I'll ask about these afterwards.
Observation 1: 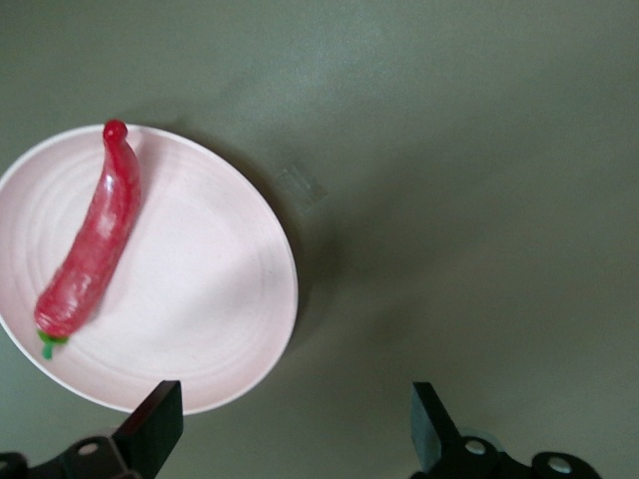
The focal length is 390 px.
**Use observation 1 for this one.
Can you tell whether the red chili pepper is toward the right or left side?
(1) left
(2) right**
(1) left

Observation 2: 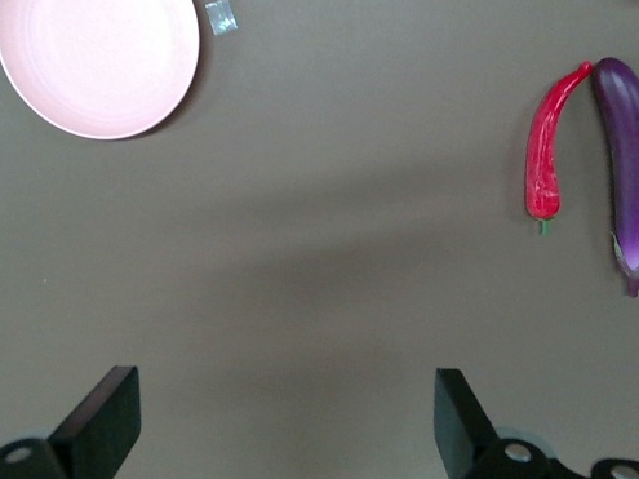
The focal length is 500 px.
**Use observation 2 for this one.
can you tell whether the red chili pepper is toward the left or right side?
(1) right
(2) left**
(1) right

